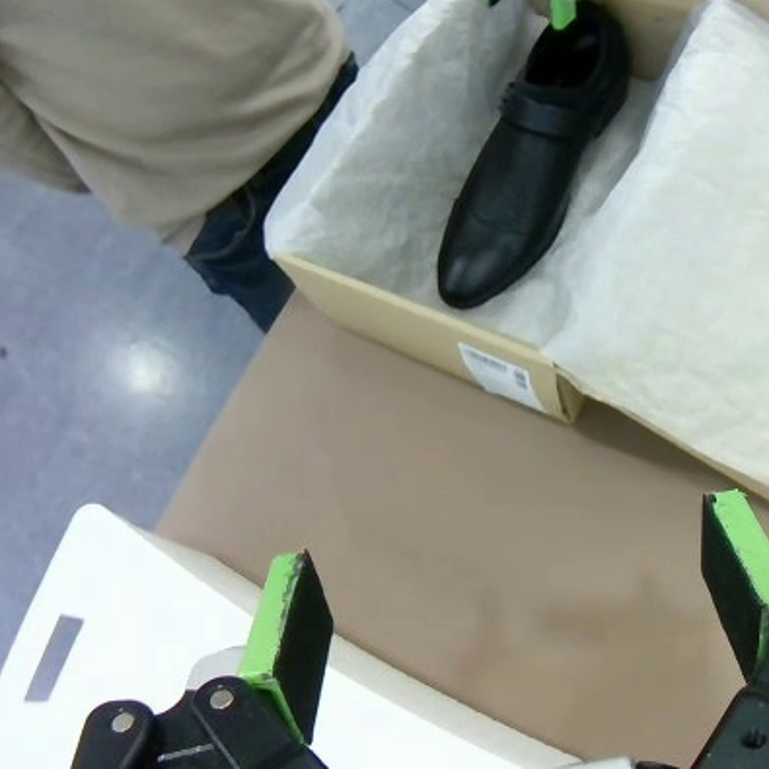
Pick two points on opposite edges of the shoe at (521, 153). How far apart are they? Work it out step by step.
Real size ≈ 7.2 cm
Edge pixels: (489, 138), (573, 179)
Size in the image = √((573 − 489)² + (179 − 138)²) = 93 px
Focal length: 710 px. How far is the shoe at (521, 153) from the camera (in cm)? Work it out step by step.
Distance from the camera = focal length × real size / size in the image = 710 × 7.2 / 93 = 55.0 cm
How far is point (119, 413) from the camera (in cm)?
175.5
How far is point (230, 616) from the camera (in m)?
0.350
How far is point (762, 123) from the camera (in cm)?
46.1
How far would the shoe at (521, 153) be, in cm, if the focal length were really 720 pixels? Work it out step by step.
Distance from the camera = focal length × real size / size in the image = 720 × 7.2 / 93 = 55.7 cm
